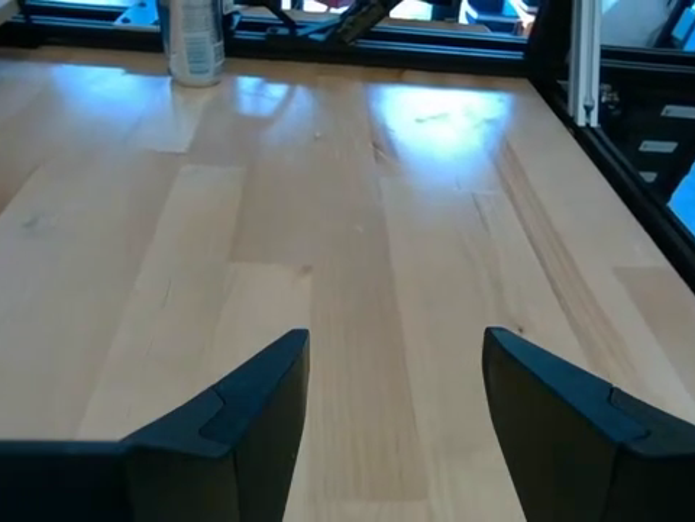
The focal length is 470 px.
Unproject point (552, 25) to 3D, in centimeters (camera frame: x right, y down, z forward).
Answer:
(20.7, -23.7, 47.2)

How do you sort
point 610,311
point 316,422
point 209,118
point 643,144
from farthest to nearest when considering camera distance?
point 643,144
point 209,118
point 610,311
point 316,422

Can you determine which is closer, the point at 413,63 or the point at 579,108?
the point at 579,108

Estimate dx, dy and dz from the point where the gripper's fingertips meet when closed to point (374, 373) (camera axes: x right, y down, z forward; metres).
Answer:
(0.002, 0.033, 0.111)

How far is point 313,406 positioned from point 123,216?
171 millimetres

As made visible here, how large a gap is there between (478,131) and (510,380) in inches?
14.17

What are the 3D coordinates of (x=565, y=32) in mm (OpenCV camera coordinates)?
(219, -230, 470)

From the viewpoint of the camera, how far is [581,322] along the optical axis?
256 millimetres

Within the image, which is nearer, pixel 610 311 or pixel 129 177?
pixel 610 311

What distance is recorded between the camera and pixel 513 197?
33.9cm

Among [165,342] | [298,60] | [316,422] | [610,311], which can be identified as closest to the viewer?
[316,422]

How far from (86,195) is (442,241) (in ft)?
0.747

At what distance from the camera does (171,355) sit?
8.54 inches

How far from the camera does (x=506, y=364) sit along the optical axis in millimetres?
90

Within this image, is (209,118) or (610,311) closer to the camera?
(610,311)

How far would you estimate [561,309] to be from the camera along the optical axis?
262mm

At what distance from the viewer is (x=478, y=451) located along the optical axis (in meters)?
0.197

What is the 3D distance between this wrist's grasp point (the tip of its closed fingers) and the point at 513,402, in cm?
3.1

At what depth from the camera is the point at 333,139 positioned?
1.228 ft

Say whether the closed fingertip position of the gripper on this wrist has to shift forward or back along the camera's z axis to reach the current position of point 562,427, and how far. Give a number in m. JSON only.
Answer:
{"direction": "back", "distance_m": 0.038}

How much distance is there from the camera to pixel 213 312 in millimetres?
238

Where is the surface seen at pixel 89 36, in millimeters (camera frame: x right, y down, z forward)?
(-253, -219, 457)

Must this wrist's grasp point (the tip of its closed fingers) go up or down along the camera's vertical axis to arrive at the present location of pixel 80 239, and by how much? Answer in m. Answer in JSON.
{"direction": "up", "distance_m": 0.032}

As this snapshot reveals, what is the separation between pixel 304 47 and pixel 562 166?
276 mm

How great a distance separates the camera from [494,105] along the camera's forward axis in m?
0.451

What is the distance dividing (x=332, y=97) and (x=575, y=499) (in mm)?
408
